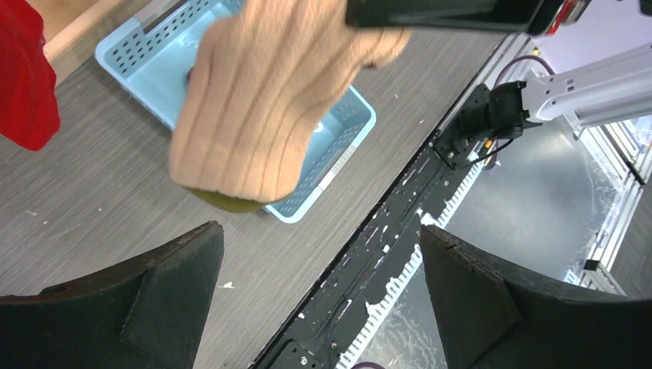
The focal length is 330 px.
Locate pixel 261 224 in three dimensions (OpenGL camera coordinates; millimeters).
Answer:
(-94, -55, -489)

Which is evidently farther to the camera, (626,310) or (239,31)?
(239,31)

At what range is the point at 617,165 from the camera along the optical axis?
0.86 metres

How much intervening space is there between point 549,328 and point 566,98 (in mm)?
540

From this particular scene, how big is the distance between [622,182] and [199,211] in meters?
1.04

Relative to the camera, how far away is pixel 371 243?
557 millimetres

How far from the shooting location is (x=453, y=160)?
0.63 metres

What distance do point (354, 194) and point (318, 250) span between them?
110mm

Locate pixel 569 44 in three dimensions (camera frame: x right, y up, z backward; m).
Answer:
(0.537, 0.314, -0.724)

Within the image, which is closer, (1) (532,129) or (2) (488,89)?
(2) (488,89)

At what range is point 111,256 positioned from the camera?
411 mm

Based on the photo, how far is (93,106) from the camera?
1.364 ft

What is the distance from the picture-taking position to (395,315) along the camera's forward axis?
0.56m

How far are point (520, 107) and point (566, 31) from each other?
0.35m

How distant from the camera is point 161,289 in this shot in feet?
0.30

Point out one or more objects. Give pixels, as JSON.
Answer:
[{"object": "red sock", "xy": [24, 77]}]

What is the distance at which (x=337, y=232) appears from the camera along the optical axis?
536 mm

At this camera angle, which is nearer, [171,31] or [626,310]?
[626,310]
